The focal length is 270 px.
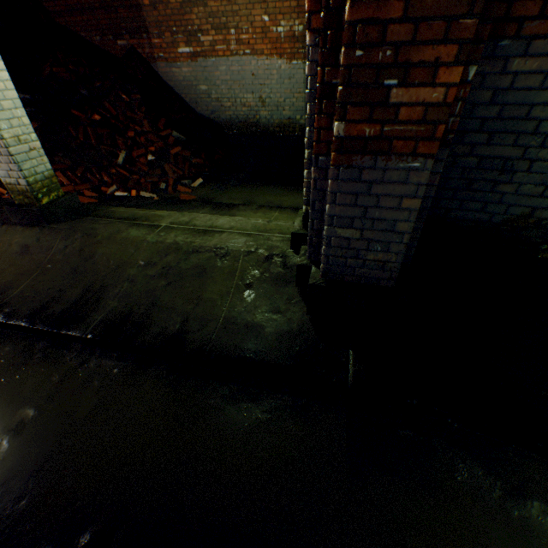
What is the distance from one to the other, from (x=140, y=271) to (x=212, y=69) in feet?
19.6

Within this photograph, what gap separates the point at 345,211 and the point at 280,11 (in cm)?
612

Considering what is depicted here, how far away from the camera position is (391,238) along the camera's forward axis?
216 centimetres

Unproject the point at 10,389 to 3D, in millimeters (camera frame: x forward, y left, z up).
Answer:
(2359, 2267, -992)

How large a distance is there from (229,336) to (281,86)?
6430mm

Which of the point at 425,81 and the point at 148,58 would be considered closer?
the point at 425,81

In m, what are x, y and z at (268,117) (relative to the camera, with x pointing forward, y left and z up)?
(6.99, 0.14, 3.99)

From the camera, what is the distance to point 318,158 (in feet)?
7.23

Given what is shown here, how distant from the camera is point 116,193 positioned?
5.86 m

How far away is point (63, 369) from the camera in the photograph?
2504 millimetres

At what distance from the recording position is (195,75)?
679cm

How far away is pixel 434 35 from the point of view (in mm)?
1441

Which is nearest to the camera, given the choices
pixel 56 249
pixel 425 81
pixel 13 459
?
pixel 425 81

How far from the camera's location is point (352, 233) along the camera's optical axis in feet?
7.25

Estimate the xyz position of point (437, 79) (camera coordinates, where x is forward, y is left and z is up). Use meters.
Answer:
(1.54, -0.92, 1.10)

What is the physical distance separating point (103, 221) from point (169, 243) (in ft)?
4.22

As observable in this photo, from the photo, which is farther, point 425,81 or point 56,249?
point 56,249

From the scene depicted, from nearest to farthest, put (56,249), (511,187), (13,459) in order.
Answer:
1. (13,459)
2. (511,187)
3. (56,249)

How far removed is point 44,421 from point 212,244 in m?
2.16

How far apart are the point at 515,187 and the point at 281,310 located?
2.28 metres

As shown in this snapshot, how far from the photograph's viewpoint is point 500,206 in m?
2.40

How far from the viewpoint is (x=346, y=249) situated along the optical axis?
7.58 feet

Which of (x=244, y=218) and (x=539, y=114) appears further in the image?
(x=244, y=218)
